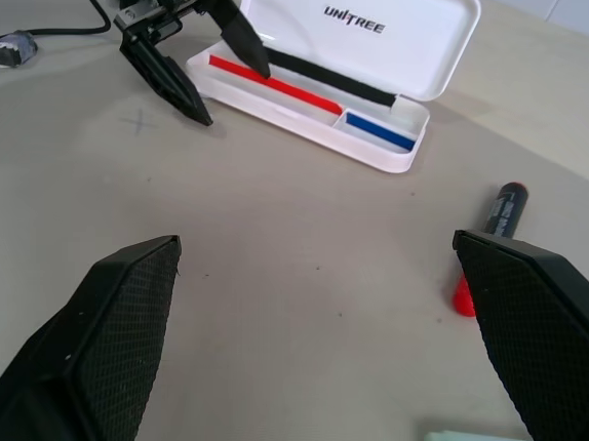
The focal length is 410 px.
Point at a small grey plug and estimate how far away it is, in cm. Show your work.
Location: (11, 48)
Edge pixels: (5, 34), (20, 65)
Apparent size = √((20 − 5)² + (65 − 34)²) = 34 px
True size ≈ 2.6 cm
Depth = focal length × true size / apparent size = 410 × 2.6 / 34 = 31.4 cm
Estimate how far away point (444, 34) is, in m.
0.308
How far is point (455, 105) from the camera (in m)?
0.378
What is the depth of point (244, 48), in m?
0.317
